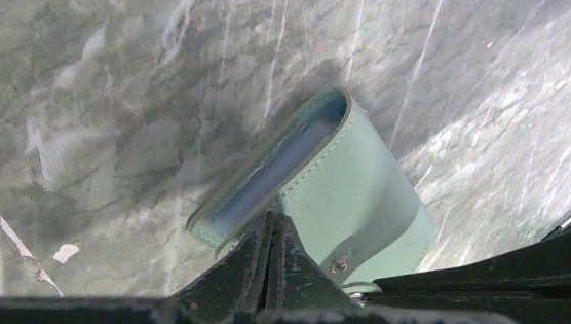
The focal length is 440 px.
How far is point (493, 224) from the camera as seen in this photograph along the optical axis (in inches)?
13.00

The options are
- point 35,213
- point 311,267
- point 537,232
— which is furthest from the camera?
point 537,232

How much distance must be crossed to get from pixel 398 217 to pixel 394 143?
0.038 m

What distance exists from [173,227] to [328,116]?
6.8cm

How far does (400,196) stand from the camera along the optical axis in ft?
0.606

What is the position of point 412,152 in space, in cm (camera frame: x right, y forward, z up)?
(6.3, 22.0, 0.5)

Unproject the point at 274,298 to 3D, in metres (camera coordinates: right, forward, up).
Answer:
(-0.002, 0.079, -0.025)

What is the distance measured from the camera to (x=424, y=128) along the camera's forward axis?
0.217 m

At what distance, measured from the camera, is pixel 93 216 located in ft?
0.451

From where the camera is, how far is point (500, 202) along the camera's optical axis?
316 millimetres

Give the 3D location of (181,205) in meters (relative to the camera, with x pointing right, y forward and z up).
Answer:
(-0.036, 0.154, -0.015)

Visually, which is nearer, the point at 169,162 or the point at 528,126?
the point at 169,162

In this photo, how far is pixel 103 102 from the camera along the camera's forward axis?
12.2 cm

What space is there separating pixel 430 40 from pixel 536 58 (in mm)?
99

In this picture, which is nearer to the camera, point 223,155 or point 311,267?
point 311,267

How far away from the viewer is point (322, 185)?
15.5 centimetres

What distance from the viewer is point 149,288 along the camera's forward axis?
0.165 meters

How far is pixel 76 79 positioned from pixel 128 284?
0.078 m

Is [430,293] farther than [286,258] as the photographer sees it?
Yes

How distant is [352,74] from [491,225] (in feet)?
0.724

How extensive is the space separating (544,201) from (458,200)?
149 mm

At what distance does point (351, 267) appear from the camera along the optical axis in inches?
7.24

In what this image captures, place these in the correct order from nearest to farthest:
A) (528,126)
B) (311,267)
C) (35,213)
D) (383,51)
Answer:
1. (311,267)
2. (35,213)
3. (383,51)
4. (528,126)
